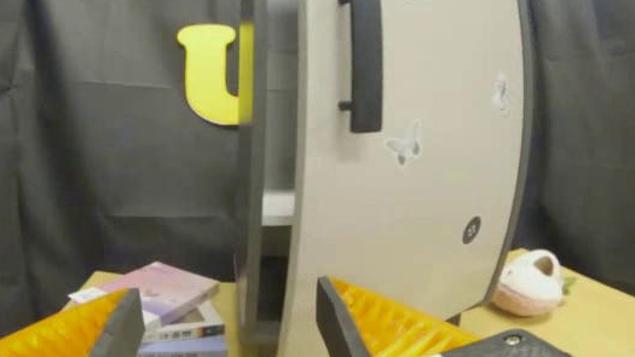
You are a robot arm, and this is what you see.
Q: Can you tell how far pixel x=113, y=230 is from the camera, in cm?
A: Pixel x=113, y=230 sits 96 cm from the camera.
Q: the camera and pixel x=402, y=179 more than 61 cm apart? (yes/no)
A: no
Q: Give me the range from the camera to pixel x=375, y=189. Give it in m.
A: The range from the camera to pixel x=375, y=189 is 0.32 m.
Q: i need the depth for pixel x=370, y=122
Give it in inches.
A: The depth of pixel x=370, y=122 is 9 in.
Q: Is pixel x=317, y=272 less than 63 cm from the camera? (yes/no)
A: yes
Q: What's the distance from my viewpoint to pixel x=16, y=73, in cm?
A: Seen from the camera, pixel x=16, y=73 lies at a depth of 80 cm.
